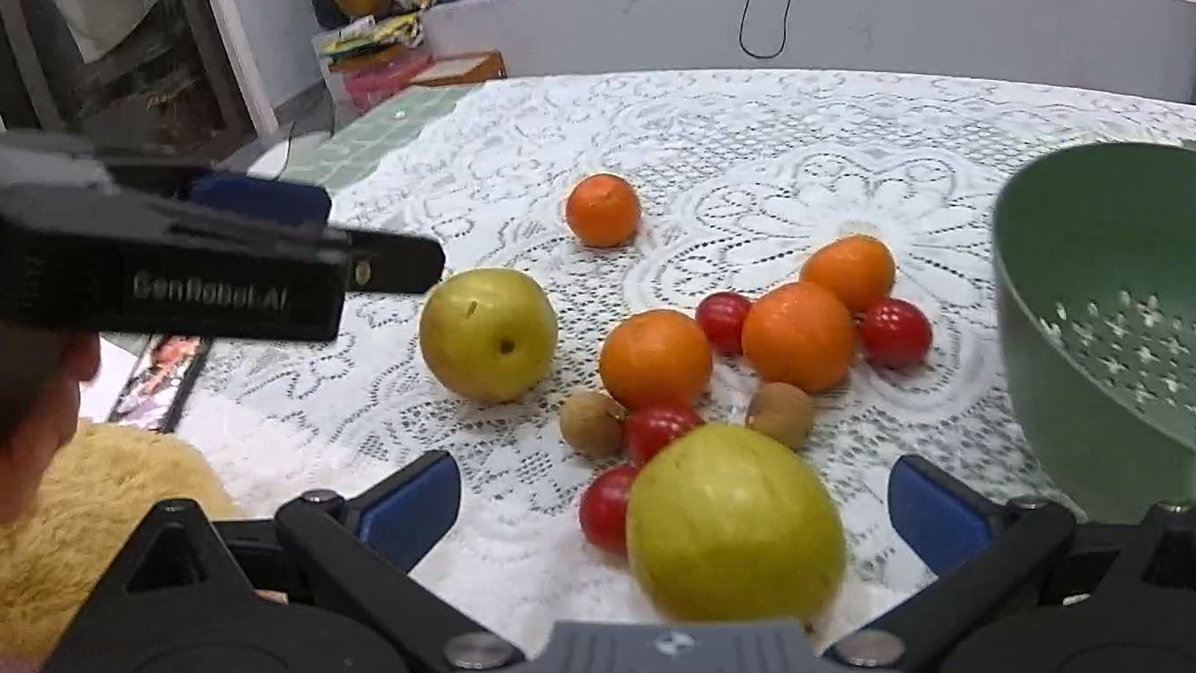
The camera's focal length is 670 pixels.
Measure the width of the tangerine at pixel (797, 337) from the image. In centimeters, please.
4.6 cm.
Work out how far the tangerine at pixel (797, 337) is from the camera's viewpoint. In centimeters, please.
25.8 cm.
